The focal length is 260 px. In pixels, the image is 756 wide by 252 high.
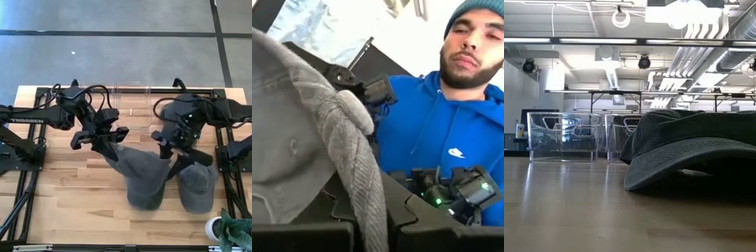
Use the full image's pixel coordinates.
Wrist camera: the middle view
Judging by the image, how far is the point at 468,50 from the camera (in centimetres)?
67.5

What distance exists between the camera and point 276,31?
92.45 inches

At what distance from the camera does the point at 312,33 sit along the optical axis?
237.9 centimetres

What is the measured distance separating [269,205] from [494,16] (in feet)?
2.243

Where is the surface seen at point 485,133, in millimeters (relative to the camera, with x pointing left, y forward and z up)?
(-286, 740, -22)

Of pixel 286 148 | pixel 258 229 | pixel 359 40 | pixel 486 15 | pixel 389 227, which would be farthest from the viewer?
pixel 359 40

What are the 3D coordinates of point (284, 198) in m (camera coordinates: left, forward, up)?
(0.051, 0.132, -0.039)

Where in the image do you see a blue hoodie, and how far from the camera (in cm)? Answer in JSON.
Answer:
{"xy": [464, 144], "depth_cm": 73.4}

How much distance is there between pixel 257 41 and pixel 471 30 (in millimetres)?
642

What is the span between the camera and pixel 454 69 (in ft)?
2.330

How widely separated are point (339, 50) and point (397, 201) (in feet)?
8.079

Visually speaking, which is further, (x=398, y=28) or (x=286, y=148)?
(x=398, y=28)

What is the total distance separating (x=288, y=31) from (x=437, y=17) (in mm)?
1915

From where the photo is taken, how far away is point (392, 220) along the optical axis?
6.3cm

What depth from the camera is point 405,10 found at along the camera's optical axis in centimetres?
346.4

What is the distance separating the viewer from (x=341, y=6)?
2.524 m

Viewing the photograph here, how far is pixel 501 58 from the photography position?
27.02 inches

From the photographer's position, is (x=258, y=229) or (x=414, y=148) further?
(x=414, y=148)
